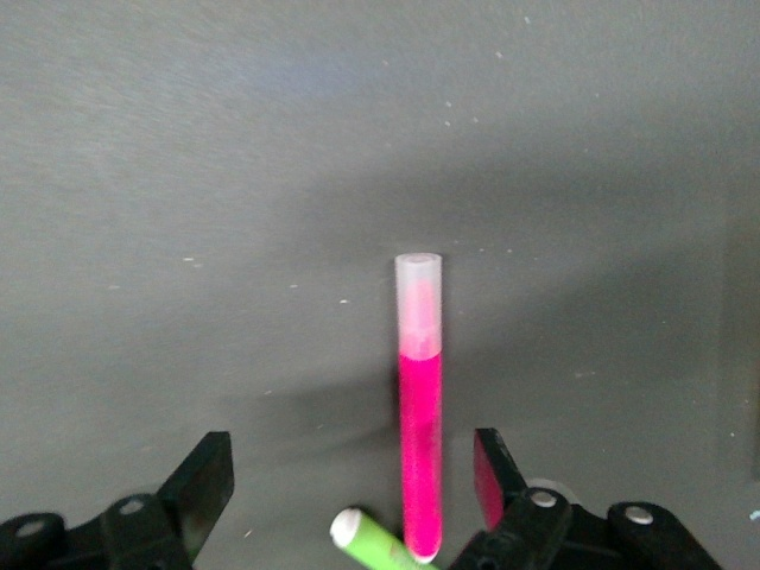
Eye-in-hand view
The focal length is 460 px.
Measured from the camera, the pink marker @ (418, 270) is 16.4 centimeters away.
The sideways and vertical offset from the gripper's axis to the pink marker @ (418, 270) is 2.3 centimeters to the right and 6.9 centimeters up.
